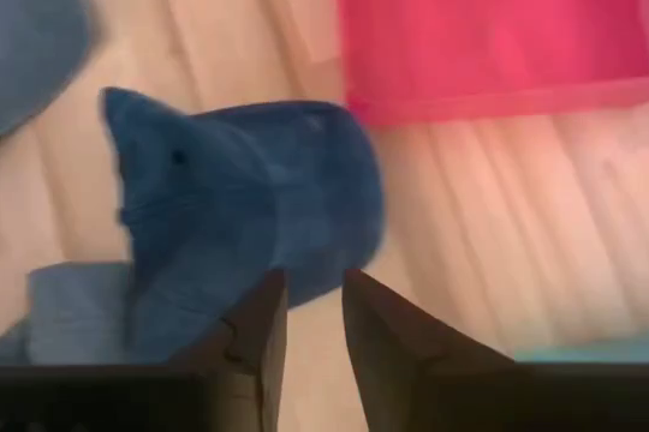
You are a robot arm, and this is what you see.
the blue hat at pixel (252, 190) lateral side relative to the gripper: Left.
the pink bin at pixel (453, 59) in-plane fingertip correction: 125 mm to the right, 66 mm up.
the blue hat at pixel (252, 190) observed depth: 261 mm.
remaining TCP advance to the pink bin: 235 mm.
